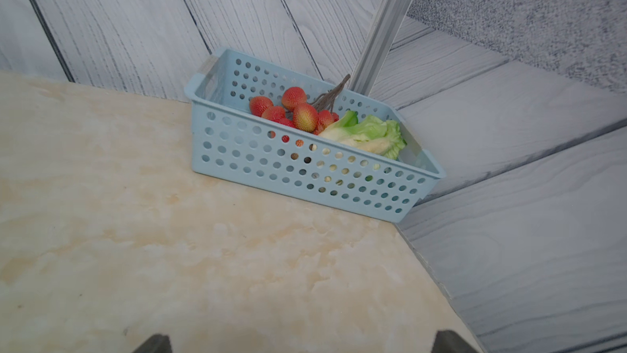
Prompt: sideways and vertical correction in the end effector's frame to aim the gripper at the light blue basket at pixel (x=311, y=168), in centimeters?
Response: right 1.2 centimeters, down 3.0 centimeters

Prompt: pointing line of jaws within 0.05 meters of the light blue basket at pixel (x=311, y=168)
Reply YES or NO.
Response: YES

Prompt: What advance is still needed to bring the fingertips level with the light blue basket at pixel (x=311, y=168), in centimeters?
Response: 19.5 centimeters

